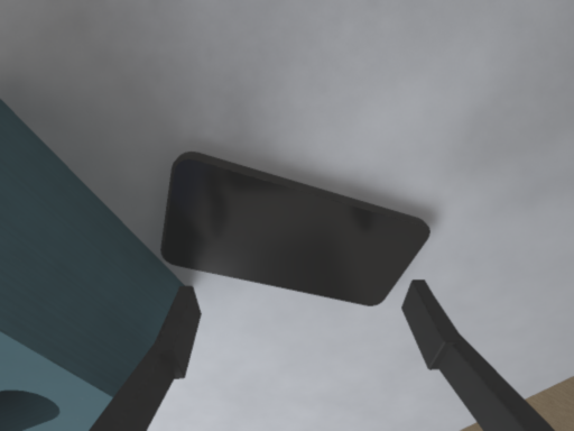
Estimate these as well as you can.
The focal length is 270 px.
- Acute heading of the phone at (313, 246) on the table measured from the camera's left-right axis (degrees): 19
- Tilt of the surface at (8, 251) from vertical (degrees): 0
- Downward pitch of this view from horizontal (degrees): 59
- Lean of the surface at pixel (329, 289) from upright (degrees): 90
